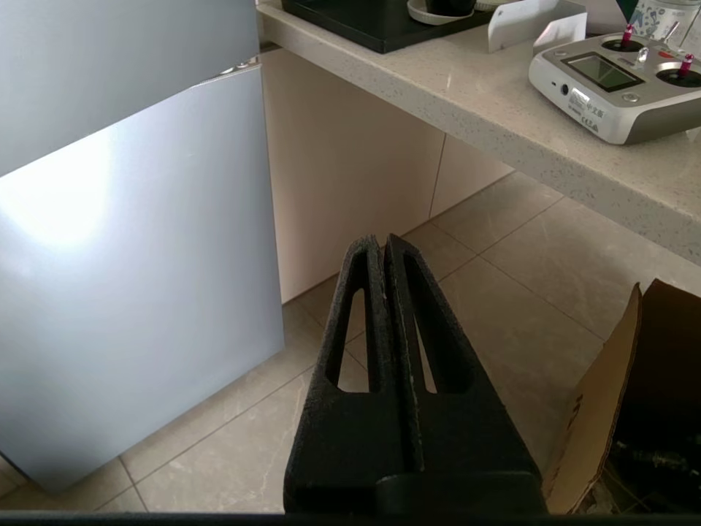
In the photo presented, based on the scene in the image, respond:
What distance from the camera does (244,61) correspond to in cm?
73.8

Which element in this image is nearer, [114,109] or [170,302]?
[114,109]

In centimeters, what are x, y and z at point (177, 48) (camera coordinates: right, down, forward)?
(-24.1, -29.9, 65.4)

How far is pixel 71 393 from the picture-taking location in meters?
0.862

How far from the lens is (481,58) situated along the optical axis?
2.140 ft

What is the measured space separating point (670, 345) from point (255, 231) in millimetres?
931

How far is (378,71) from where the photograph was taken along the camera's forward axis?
2.044 ft

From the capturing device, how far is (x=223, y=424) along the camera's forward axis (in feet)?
3.764

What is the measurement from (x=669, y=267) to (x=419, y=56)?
1344 millimetres

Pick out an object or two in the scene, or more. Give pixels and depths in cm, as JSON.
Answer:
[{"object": "open cardboard box", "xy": [683, 394], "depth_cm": 110.1}]

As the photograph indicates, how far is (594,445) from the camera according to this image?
797 millimetres

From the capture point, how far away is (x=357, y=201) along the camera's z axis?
1255mm

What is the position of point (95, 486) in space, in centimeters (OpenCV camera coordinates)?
(-56.8, 49.8, 103.4)

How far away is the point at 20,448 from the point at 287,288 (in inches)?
26.23

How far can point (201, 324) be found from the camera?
993 mm

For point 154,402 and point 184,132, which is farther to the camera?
point 154,402

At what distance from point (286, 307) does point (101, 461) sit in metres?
0.591
